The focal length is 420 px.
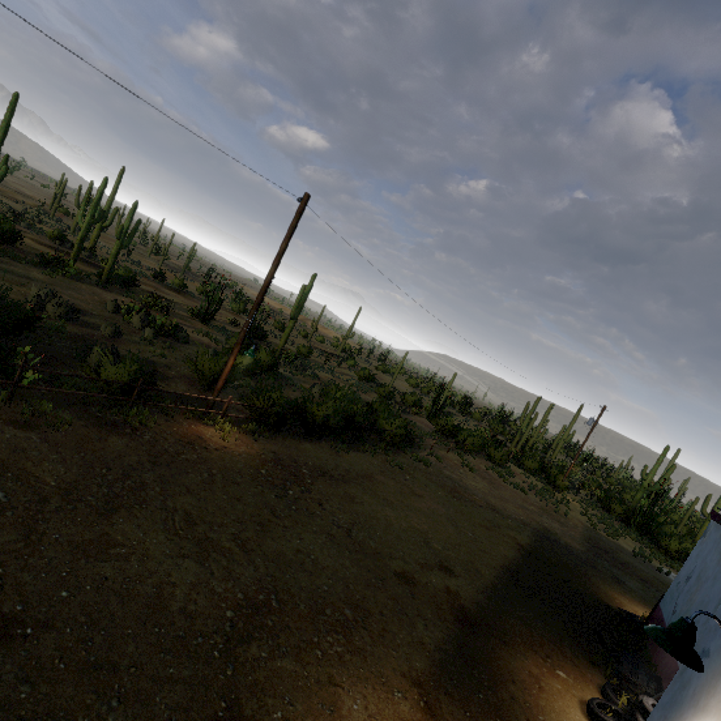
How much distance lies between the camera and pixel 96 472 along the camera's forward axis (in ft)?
25.6

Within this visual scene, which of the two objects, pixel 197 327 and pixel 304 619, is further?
pixel 197 327

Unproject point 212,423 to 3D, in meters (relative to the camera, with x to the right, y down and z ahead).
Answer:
(-4.60, 1.99, 12.76)

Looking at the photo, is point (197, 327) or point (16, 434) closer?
point (16, 434)

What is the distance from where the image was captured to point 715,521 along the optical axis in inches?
507

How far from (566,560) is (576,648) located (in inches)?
261

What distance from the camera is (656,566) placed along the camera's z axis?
26.1 m

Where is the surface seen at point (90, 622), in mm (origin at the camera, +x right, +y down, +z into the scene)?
(-3263, 3177, 4920)

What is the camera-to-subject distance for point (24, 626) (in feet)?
14.8

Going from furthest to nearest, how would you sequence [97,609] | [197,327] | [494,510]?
[197,327], [494,510], [97,609]

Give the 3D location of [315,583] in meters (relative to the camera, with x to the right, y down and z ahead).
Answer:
(-0.83, 4.08, 7.57)

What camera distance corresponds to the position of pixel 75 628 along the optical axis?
4.75 m

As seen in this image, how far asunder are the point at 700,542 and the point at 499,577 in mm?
6675

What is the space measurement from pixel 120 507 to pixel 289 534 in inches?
130

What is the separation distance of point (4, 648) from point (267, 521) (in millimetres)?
4927

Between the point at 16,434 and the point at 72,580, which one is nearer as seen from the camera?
the point at 72,580

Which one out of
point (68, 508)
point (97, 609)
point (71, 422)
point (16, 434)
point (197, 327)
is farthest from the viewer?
point (197, 327)

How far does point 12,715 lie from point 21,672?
0.42 metres

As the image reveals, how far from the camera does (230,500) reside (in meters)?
8.94

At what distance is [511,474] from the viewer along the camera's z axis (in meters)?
30.5

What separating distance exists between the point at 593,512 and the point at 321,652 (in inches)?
1389

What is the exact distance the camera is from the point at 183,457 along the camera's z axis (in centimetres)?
996

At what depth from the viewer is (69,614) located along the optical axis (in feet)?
16.0
